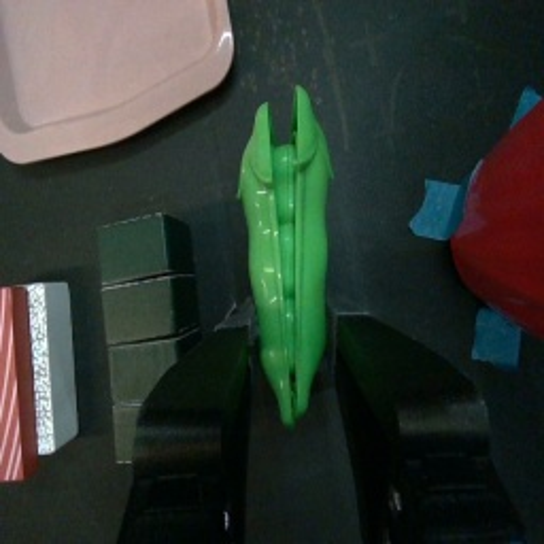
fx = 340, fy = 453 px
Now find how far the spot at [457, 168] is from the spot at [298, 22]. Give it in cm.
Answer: 11.2 centimetres.
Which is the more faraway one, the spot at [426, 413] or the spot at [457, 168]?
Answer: The spot at [457, 168].
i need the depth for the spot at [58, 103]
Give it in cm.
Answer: 20.8 centimetres.
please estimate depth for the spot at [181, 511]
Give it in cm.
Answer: 6.6 centimetres.
